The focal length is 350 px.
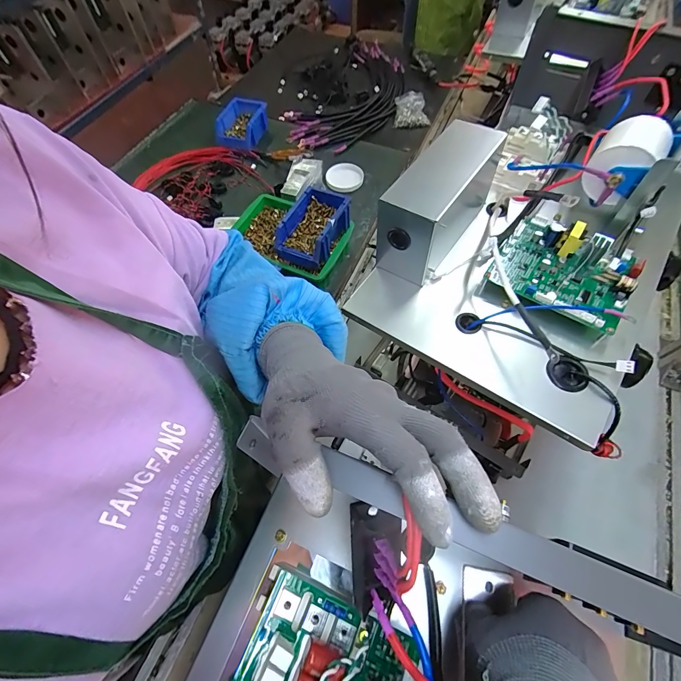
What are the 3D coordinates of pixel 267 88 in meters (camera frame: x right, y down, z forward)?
(-0.250, -0.867, 1.217)

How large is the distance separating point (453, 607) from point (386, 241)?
37.5 cm

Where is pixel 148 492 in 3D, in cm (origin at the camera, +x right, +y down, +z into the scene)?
(-11.3, 8.9, 20.8)

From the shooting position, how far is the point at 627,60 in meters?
0.490

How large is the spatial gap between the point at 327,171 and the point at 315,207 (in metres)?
0.242

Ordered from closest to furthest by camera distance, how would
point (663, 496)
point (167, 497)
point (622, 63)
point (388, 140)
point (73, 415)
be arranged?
1. point (73, 415)
2. point (167, 497)
3. point (622, 63)
4. point (663, 496)
5. point (388, 140)

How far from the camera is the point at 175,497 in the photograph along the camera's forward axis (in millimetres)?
224

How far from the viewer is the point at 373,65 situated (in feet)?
4.056

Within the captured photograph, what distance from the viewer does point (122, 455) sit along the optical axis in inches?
7.45

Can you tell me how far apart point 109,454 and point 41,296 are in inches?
3.36

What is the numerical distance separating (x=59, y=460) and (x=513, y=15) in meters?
1.114

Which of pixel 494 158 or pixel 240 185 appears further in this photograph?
pixel 240 185

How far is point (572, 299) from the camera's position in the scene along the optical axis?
16.16 inches

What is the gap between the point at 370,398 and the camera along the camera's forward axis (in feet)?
0.699

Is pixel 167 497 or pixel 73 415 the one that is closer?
pixel 73 415

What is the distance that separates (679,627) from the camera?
16.6 centimetres

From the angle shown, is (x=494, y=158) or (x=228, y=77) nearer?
(x=494, y=158)

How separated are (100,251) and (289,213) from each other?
59.4 centimetres

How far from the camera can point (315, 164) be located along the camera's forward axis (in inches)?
36.67

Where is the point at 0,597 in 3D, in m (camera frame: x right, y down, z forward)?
(-0.137, 0.103, 0.142)

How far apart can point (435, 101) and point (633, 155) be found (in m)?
0.938

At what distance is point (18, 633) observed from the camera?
15.1 centimetres

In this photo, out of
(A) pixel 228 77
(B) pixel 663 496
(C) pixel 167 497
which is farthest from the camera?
(A) pixel 228 77
